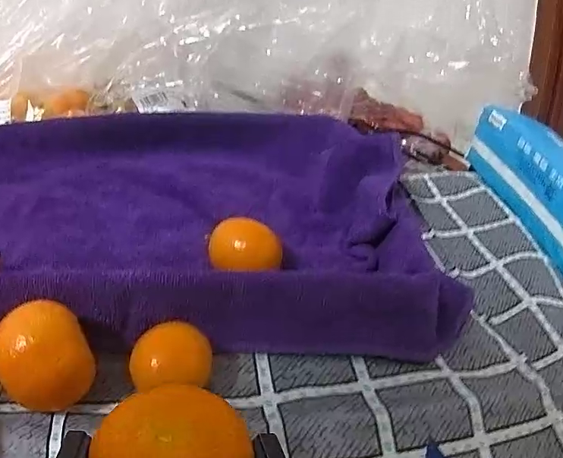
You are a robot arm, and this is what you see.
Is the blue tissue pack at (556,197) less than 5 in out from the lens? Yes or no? no
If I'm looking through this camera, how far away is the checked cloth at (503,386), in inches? 7.5 in
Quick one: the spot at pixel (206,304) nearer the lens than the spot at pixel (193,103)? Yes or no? yes
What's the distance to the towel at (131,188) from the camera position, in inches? 12.0 in
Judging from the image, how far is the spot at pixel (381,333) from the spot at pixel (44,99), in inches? 13.7 in
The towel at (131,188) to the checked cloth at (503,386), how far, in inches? 10.0 in
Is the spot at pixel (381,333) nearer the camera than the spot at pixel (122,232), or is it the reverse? the spot at pixel (381,333)
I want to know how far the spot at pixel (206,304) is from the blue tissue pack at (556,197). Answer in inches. 10.0 in
